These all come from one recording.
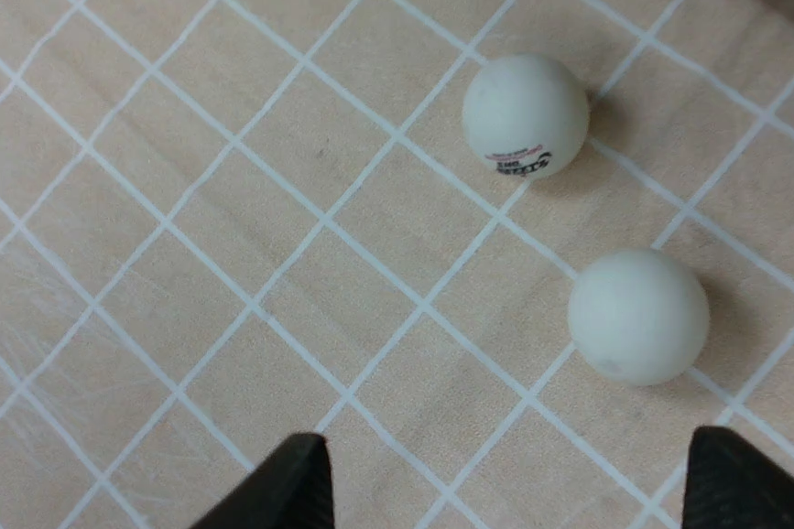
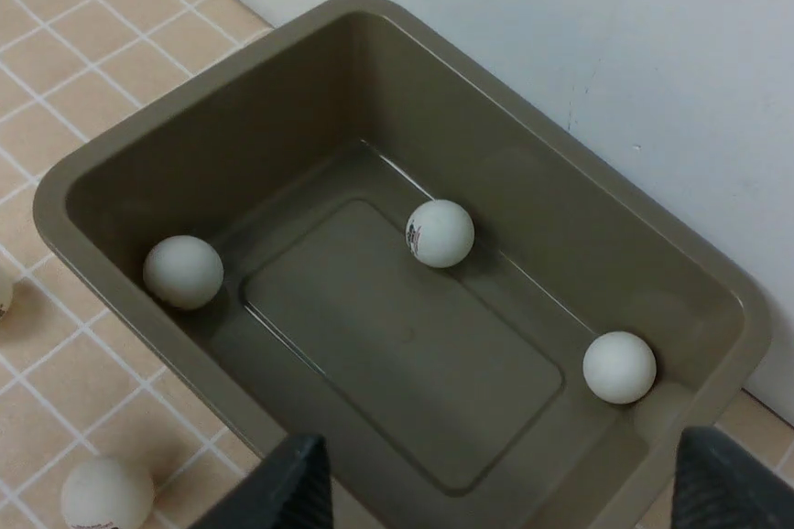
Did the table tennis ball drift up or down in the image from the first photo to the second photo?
down
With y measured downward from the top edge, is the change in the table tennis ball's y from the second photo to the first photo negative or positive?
negative
